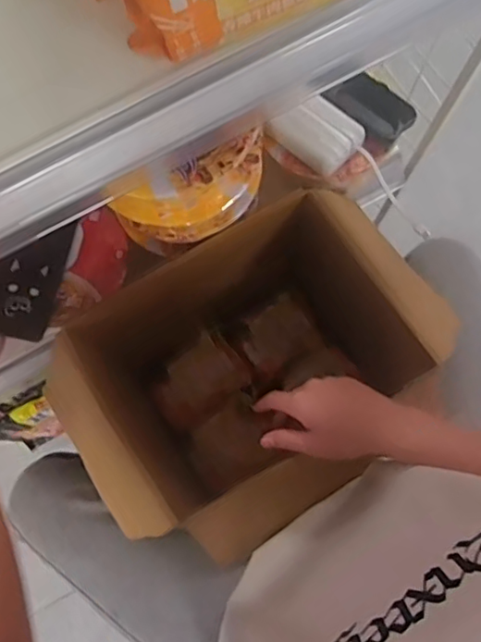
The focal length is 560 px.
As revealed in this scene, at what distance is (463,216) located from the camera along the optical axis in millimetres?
1275

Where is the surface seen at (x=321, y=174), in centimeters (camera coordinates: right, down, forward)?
(9.0, -16.4, 61.8)

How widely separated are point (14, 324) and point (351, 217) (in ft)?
1.26

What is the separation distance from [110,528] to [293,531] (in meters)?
0.19

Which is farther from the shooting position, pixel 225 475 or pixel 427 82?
pixel 225 475

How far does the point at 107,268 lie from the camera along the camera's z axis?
0.62 metres

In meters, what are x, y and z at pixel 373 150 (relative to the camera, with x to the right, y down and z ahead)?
(0.152, -0.195, 0.632)

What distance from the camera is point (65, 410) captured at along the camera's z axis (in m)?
0.61

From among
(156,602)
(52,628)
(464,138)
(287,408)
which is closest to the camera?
(287,408)

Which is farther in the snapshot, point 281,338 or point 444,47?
point 281,338

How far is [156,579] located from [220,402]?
0.29m

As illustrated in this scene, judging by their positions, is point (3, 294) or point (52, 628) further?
point (52, 628)

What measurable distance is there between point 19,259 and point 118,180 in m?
0.23

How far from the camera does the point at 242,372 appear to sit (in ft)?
2.73

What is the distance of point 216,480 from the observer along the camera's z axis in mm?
801

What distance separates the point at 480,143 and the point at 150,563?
3.760ft

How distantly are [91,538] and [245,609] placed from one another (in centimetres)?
18.9

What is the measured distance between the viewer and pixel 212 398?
82.6 centimetres

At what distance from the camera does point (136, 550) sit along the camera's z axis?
592 mm

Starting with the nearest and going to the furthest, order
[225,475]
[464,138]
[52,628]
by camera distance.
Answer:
[225,475]
[52,628]
[464,138]

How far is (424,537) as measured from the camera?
378 mm

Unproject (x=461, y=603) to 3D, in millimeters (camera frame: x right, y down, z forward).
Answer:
(111, 142, 286)

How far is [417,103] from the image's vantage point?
2.165ft
